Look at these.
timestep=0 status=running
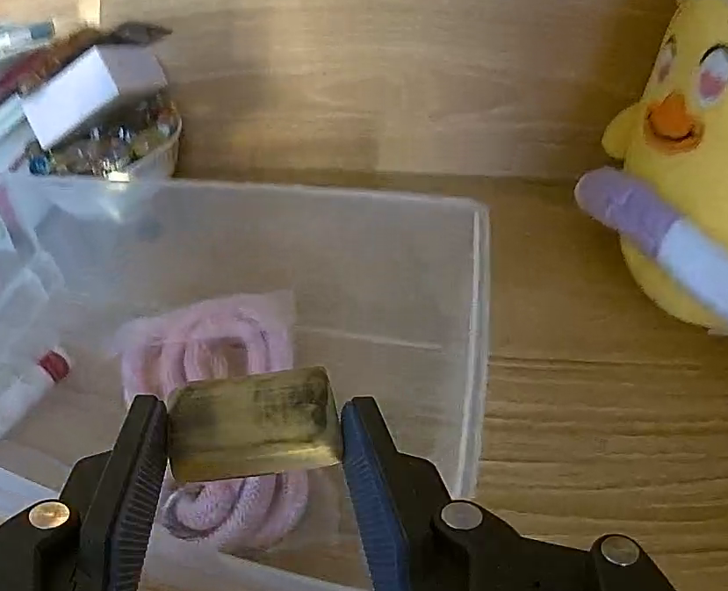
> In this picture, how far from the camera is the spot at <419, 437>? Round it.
0.22 m.
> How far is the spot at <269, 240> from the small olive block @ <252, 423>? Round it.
0.14 m.
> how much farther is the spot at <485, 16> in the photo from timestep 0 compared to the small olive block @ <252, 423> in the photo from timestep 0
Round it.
0.18 m.
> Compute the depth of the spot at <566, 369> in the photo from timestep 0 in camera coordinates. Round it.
0.25 m.
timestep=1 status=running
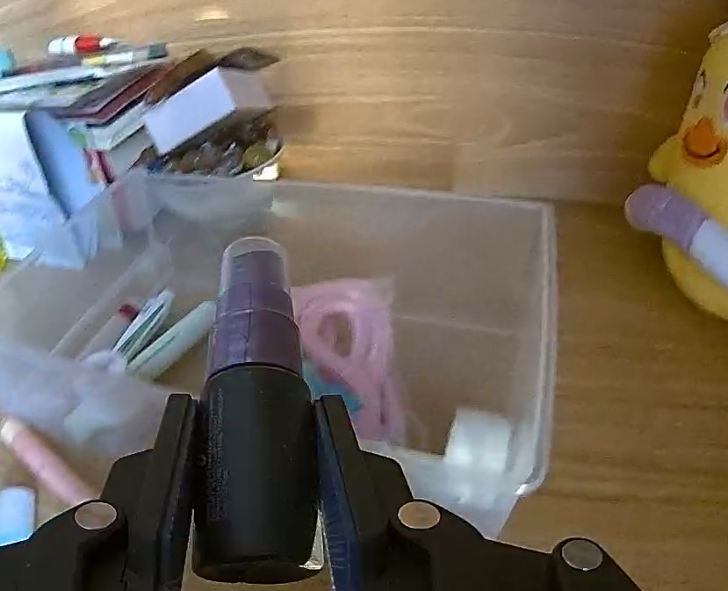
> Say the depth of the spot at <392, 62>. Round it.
0.37 m.
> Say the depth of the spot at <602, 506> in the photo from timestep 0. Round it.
0.20 m.
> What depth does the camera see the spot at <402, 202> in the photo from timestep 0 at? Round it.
0.22 m.
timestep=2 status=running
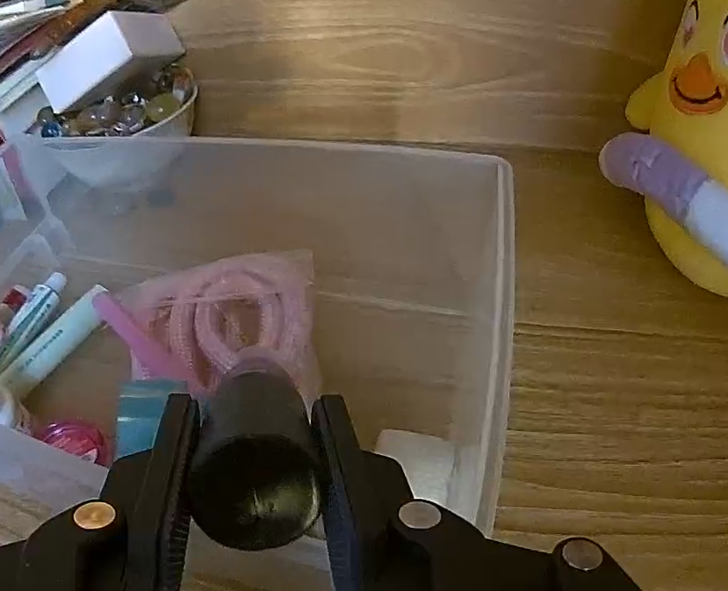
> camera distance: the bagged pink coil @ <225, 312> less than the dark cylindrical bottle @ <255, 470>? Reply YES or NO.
NO.
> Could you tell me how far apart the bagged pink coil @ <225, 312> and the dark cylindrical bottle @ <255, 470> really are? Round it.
0.14 m.
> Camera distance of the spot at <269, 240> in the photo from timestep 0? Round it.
0.24 m.
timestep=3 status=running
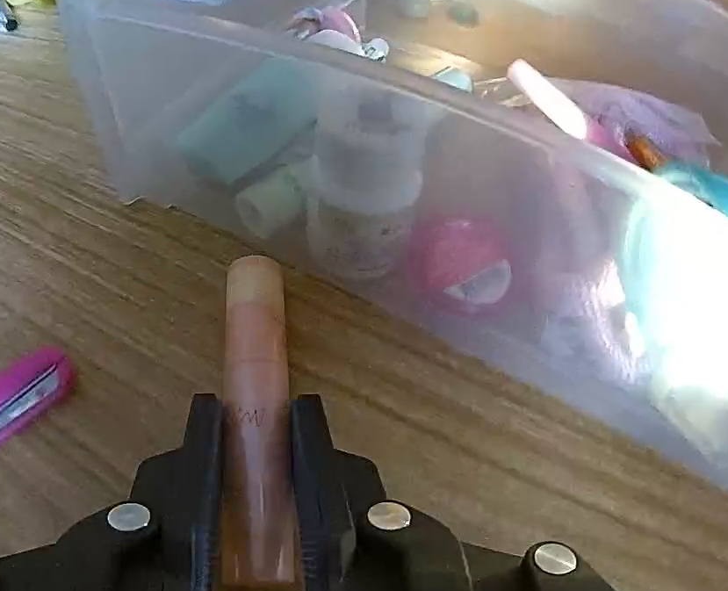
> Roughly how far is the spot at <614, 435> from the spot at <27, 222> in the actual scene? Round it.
0.20 m.
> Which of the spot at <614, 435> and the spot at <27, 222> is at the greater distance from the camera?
The spot at <27, 222>.
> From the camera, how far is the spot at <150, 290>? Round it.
0.15 m.
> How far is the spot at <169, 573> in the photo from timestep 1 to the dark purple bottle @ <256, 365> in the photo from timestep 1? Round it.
0.05 m.
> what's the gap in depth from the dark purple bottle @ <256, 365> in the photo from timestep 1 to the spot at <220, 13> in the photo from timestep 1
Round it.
0.26 m.
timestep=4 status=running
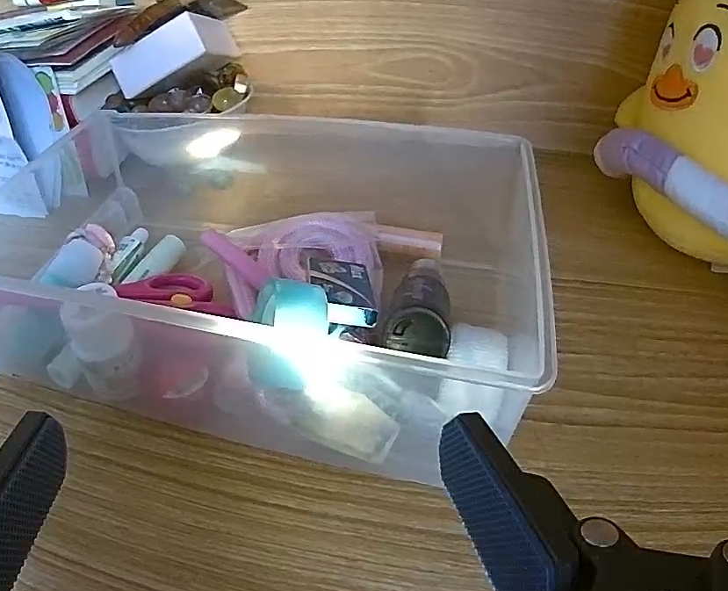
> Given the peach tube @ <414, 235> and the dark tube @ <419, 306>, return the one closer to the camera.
The dark tube.
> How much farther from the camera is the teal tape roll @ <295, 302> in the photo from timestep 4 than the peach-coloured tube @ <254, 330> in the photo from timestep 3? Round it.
0.06 m.
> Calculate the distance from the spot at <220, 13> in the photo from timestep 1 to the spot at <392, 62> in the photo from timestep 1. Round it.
0.14 m.
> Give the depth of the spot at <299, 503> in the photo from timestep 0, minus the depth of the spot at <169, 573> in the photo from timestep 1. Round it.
0.12 m.
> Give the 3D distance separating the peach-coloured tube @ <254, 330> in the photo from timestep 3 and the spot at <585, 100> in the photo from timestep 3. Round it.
0.14 m.
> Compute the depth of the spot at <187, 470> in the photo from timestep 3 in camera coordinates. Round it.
0.09 m.
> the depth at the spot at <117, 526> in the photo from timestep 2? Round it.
0.07 m.
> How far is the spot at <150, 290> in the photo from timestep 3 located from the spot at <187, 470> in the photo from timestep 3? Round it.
0.07 m.
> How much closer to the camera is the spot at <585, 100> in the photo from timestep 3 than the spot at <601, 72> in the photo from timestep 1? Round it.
0.16 m.
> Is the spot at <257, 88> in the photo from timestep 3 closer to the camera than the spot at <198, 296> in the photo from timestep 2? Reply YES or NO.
YES.
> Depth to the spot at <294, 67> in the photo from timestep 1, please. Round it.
0.39 m.
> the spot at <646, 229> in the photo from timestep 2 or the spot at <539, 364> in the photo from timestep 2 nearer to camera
The spot at <539, 364> in the photo from timestep 2.
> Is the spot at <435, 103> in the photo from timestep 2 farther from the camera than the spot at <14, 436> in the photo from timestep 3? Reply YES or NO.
YES.
